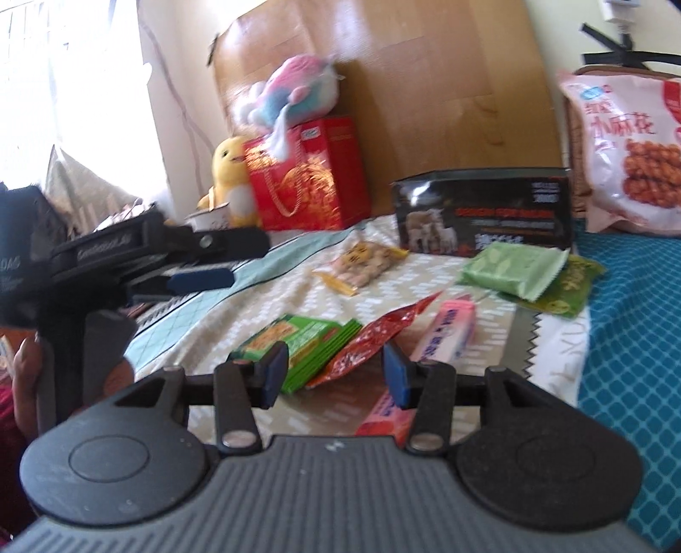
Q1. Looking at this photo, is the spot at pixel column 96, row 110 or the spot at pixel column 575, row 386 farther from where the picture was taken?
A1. the spot at pixel column 96, row 110

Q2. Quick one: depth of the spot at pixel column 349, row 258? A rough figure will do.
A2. 32 cm

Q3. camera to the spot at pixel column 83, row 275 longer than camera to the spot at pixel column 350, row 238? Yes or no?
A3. no

